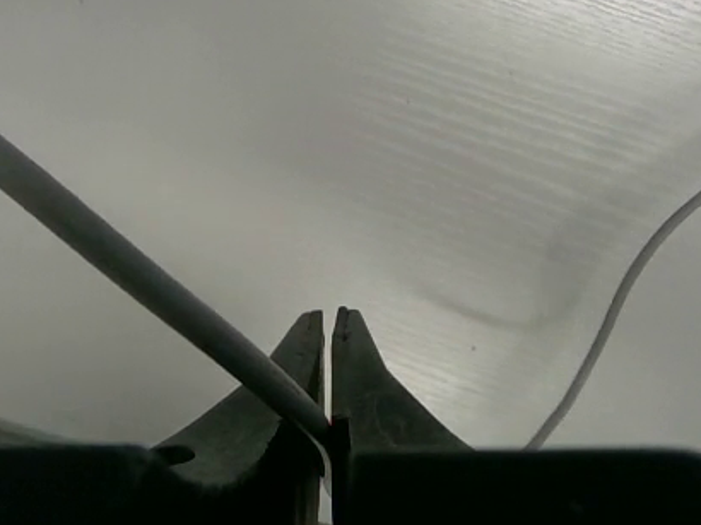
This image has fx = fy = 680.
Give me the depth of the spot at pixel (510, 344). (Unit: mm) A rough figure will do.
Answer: 283
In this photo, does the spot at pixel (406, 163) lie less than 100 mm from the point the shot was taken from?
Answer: no
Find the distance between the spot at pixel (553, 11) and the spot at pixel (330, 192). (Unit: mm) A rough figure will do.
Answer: 110
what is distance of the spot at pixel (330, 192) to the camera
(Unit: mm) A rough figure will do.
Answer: 270
